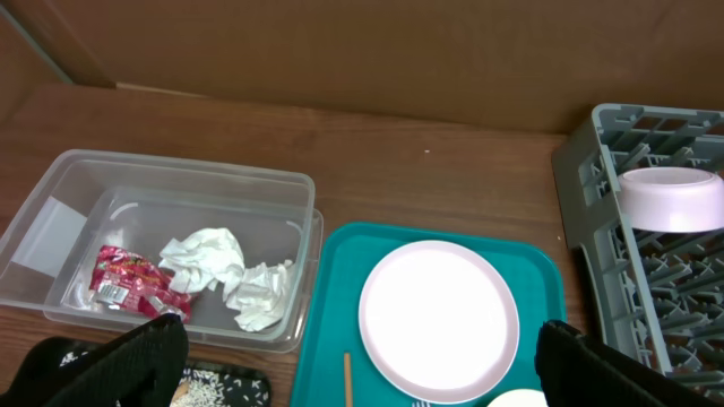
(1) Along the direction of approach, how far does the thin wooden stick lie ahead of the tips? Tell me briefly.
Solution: 23.1 cm forward.
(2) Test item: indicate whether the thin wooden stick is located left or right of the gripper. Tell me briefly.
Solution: Left, judging by the image.
